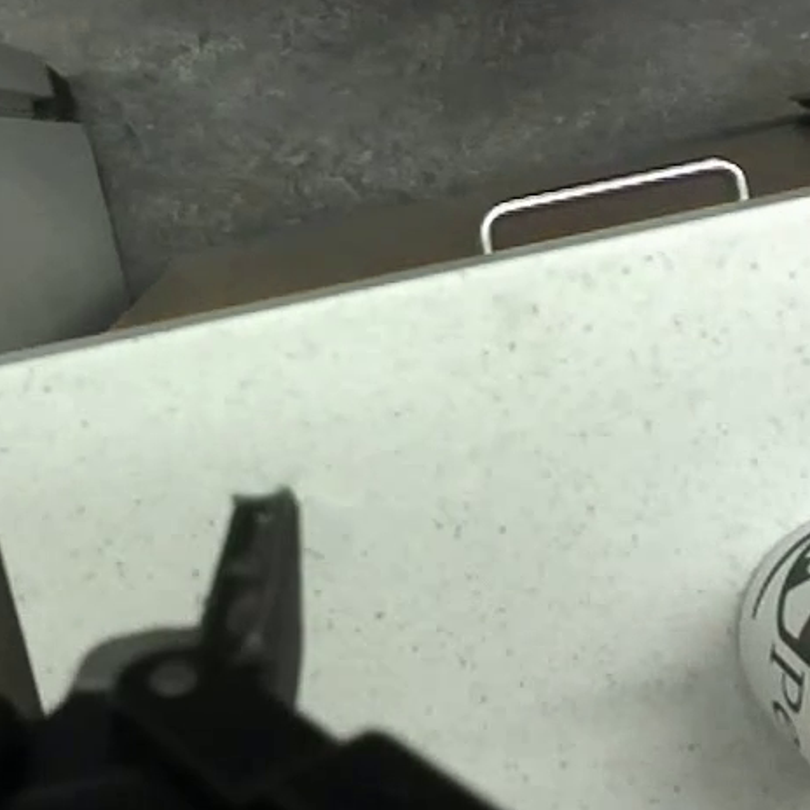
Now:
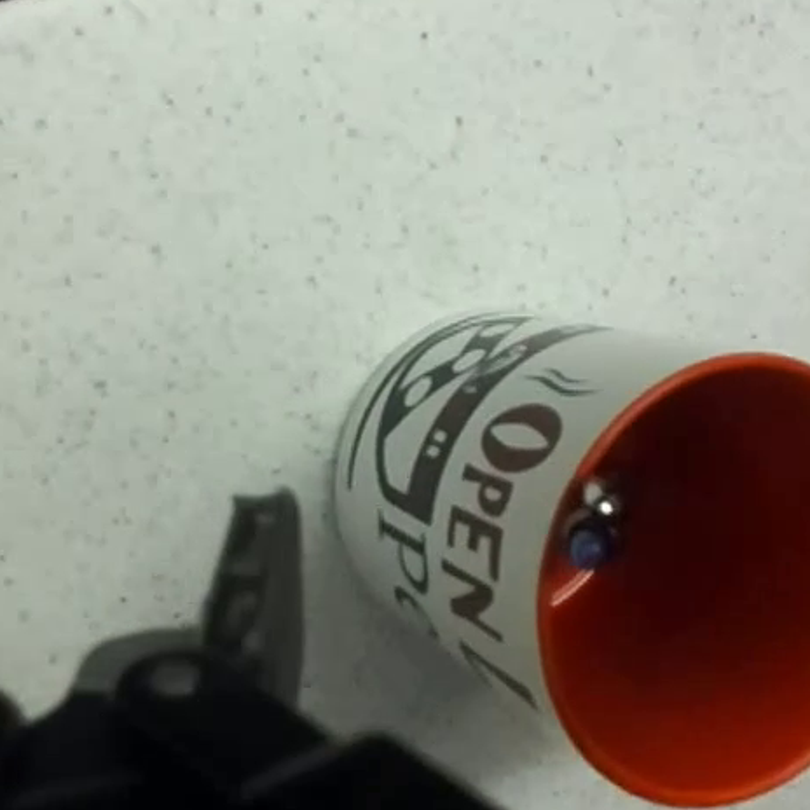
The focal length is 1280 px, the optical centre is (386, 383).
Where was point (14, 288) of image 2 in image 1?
[549, 434]
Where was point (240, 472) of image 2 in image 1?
[675, 586]
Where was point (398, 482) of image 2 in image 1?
[792, 628]
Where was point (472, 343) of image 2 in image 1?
out of view
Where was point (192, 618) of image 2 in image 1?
[619, 681]
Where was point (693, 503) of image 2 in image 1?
out of view
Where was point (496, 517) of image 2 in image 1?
out of view
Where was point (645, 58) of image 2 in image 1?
out of view
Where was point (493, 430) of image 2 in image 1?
out of view
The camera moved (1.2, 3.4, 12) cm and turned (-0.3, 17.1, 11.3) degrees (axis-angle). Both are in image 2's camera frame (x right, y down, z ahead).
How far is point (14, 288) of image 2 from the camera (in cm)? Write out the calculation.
In image 1: (549, 434)
Lens distortion: small
Without the rotation = (549, 434) rotated by (0.3, -17.1, -11.3) degrees = (173, 432)
Disparity in x = 173 − 14 = 159 px
Pixels from centre = 173 − 386 = -213 px
Depth = (focal length × move right − pixels from centre × move ahead) ÷ disparity = (1280 × 1.2 − (-213) × 12) ÷ 159 = (1536 − (-2556)) ÷ 159 = 4092 ÷ 159 = 25.7 cm
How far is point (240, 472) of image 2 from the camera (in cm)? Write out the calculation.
In image 1: (675, 586)
Lens distortion: small
Without the rotation = (675, 586) rotated by (0.3, -17.1, -11.3) degrees = (323, 552)
Disparity in x = 323 − 240 = 83 px
Pixels from centre = 323 − 386 = -63 px
Depth = (focal length × move right − pixels from centre × move ahead) ÷ disparity = (1280 × 1.2 − (-63) × 12) ÷ 83 = (1536 − (-756)) ÷ 83 = 2292 ÷ 83 = 27.6 cm
